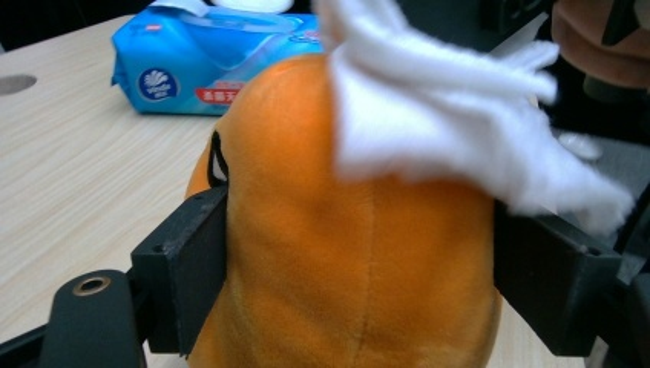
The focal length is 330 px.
Q1. What's the depth of the wipe located at (428,115) in this frame in mm? No need to be exact.
A1. 66

Q2. How far from the camera would you say point (647,167) is in mm? No need to be exact.
A2. 1321

Q3. depth of point (336,258)
[mm] No need to be exact.
A3. 74

Q4. How far away does point (620,351) sit from the point where this was shot in mm? No need to be exact.
A4. 60

